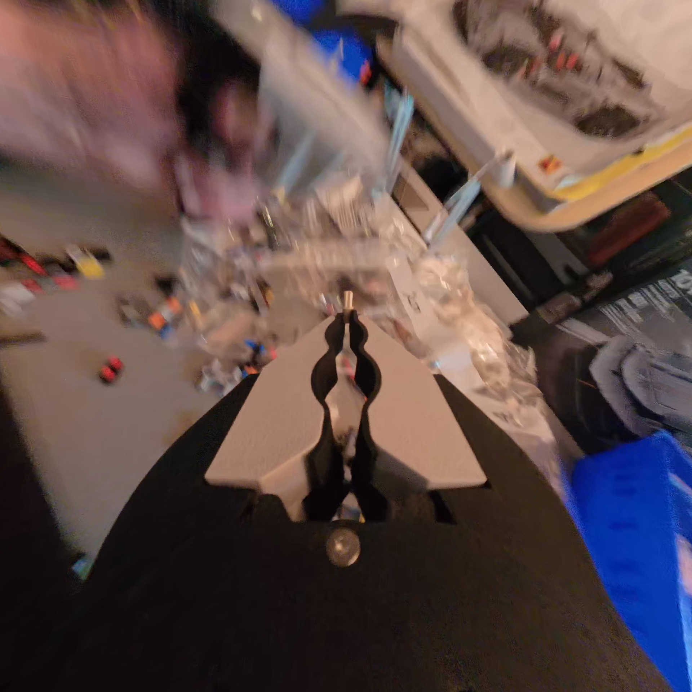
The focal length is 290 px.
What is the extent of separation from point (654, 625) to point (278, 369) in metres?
0.31

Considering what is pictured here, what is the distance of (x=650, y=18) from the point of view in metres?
0.26

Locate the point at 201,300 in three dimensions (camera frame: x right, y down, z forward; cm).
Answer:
(-11.9, -3.8, 23.8)

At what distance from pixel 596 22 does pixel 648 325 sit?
30.9 cm

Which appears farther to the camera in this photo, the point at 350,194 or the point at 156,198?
the point at 350,194

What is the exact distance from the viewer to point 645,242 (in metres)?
0.36

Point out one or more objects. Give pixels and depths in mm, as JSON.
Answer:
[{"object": "tan peg", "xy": [348, 300], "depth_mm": 148}]

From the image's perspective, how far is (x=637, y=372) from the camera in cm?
36.0

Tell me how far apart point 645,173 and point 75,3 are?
0.40m

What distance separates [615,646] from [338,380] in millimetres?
230

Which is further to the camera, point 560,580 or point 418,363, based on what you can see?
point 418,363

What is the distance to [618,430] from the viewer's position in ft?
1.28

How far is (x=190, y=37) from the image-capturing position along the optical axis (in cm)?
11.5

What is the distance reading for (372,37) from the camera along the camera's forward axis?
0.33 meters

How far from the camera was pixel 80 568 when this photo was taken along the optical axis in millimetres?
138

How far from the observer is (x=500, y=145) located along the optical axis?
0.26 m

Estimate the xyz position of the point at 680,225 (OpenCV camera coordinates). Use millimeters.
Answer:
(386, -139, 335)

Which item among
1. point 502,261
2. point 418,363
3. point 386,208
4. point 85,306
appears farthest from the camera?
point 502,261
